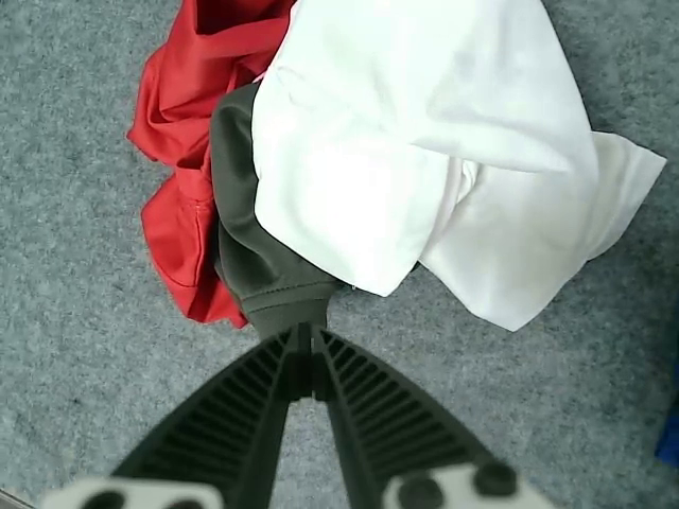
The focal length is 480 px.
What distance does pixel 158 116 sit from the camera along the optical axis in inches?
10.73

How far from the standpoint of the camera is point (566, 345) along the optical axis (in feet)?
0.863

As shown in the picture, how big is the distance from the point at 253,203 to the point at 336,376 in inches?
5.34

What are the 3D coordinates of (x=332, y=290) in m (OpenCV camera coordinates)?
(-0.002, 0.017, 0.233)

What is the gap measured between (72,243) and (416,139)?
0.252m

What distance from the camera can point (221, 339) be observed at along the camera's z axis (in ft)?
0.982

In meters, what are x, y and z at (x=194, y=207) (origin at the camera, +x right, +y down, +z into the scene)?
(-0.072, -0.024, 0.241)

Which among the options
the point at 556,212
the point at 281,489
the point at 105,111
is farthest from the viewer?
the point at 105,111

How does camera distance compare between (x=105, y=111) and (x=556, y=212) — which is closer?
(x=556, y=212)

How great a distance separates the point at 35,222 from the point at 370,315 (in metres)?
0.236

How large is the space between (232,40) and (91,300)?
19.7 cm

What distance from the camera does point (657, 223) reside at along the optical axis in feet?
0.842

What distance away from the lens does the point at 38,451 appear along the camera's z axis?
318 millimetres

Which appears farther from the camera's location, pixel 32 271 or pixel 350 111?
pixel 32 271

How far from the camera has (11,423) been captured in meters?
0.323

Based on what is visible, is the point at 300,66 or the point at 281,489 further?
the point at 281,489

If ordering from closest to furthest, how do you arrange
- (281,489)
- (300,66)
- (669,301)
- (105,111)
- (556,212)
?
1. (300,66)
2. (556,212)
3. (669,301)
4. (281,489)
5. (105,111)

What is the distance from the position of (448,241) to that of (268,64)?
5.36 inches

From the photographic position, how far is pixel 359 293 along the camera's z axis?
0.284m

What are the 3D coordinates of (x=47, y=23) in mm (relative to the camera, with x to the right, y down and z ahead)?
(-202, -161, 331)

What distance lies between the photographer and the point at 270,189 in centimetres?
21.6

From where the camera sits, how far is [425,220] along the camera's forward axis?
0.195m

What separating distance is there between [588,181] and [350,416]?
14.4 centimetres
